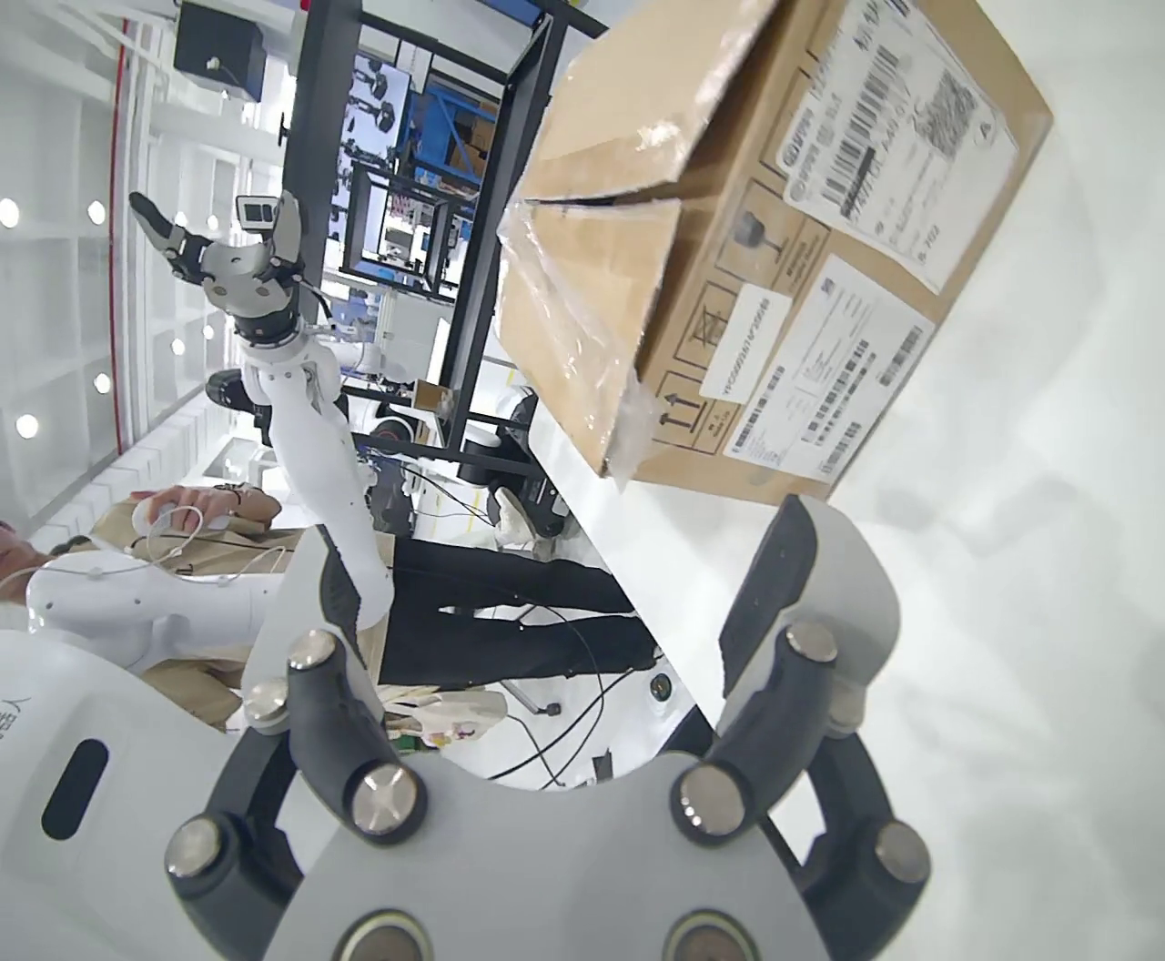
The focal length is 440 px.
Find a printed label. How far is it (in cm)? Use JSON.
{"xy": [856, 341], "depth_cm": 20.8}
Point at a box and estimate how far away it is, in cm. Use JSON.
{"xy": [750, 215], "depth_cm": 16.3}
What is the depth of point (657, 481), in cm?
21.8
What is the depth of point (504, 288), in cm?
40.8
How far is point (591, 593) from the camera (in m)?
1.168
